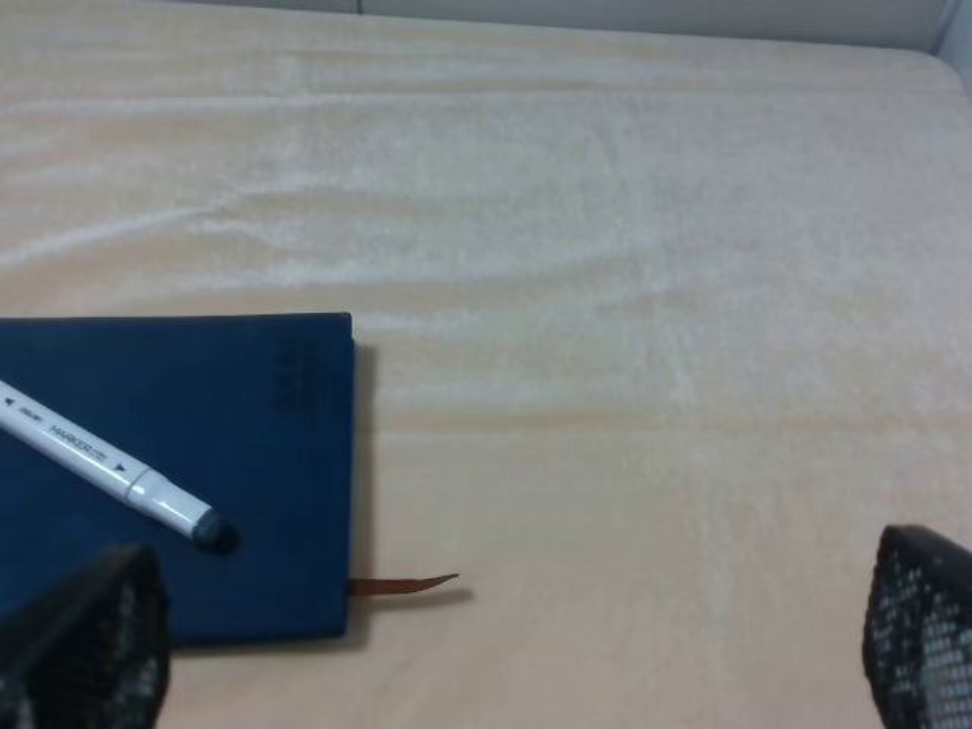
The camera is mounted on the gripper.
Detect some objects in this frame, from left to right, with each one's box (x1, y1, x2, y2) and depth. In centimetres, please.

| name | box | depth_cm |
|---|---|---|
| dark blue notebook | [0, 314, 354, 645] | 40.5 |
| white marker pen | [0, 381, 226, 548] | 36.6 |

